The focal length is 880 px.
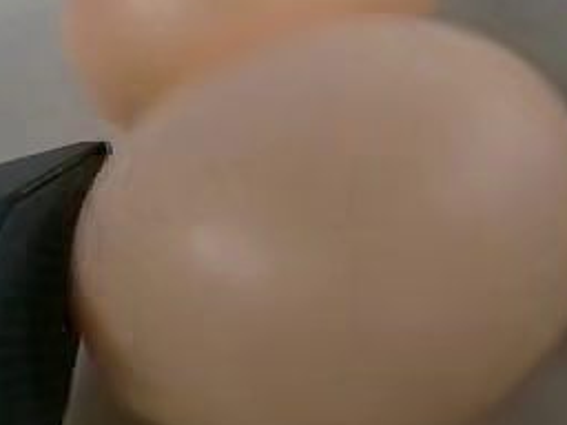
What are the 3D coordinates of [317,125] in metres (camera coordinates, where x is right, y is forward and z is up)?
(0.003, 0.077, 0.008)

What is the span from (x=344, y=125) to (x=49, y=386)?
36mm

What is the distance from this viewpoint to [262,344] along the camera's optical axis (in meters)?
0.07

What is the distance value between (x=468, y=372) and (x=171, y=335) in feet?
0.08

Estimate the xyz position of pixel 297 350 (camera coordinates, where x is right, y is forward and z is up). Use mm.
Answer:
(1, 73, -11)

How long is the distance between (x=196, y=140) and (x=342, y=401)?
0.087ft

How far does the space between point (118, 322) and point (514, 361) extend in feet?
0.12

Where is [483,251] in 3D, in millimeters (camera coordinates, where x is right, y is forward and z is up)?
(17, 73, -3)

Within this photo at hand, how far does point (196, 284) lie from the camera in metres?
0.07

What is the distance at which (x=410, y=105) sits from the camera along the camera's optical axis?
0.08m

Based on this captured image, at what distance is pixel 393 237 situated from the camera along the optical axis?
0.238 feet

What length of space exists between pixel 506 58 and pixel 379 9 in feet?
0.07

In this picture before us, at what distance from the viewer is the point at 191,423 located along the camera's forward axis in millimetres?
80

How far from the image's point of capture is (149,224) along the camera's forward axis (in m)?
0.08

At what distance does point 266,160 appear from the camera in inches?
2.99

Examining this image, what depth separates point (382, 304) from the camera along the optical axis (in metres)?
0.07

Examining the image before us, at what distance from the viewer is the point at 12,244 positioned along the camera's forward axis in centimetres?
7.5
